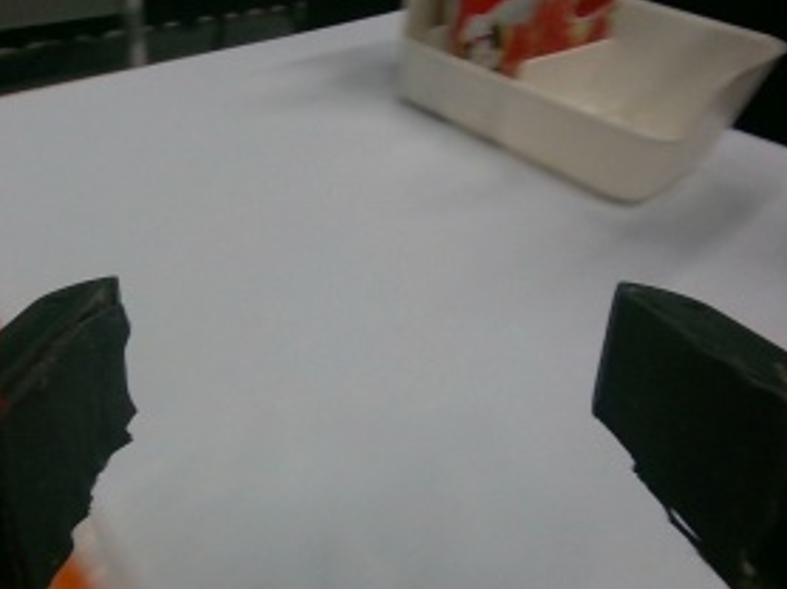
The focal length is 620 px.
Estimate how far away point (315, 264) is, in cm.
33.0
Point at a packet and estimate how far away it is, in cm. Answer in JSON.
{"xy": [527, 4], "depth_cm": 43.6}
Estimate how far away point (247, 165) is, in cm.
40.4
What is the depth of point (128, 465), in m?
0.227
